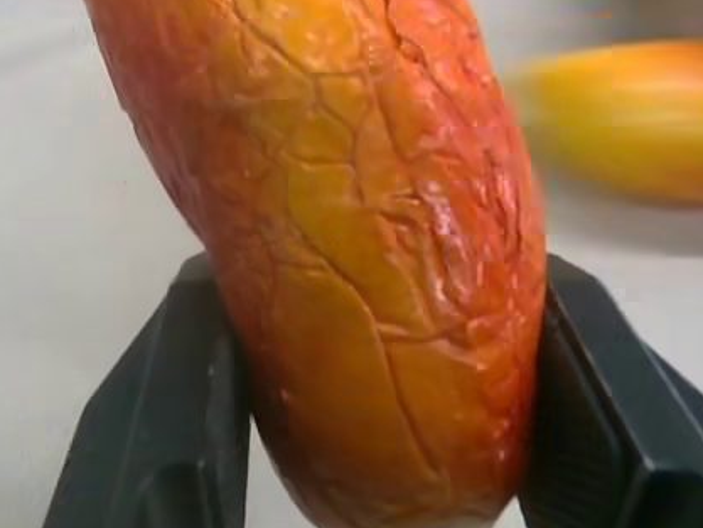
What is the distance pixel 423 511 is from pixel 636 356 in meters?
0.025

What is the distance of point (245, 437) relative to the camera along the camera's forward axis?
0.233 ft

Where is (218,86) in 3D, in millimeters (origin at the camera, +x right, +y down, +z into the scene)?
(-12, -16, 60)

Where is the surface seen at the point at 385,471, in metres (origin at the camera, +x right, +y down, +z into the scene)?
(0.003, 0.020, 0.066)

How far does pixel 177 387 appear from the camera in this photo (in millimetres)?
61

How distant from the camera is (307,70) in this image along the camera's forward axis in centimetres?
5.9

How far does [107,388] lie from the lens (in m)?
0.062

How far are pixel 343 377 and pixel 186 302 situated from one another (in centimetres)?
1.9

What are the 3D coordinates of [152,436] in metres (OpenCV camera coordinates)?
(-0.018, 0.015, 0.058)

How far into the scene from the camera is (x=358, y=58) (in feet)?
0.197

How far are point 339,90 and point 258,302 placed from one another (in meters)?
0.022

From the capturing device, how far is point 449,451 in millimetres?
66

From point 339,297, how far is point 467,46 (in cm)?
2.8

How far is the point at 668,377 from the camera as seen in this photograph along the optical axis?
6.6 centimetres

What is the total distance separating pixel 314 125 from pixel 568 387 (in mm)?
35

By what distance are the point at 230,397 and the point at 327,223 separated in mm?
19

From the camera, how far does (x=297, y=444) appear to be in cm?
6.9

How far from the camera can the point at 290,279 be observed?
0.062 metres
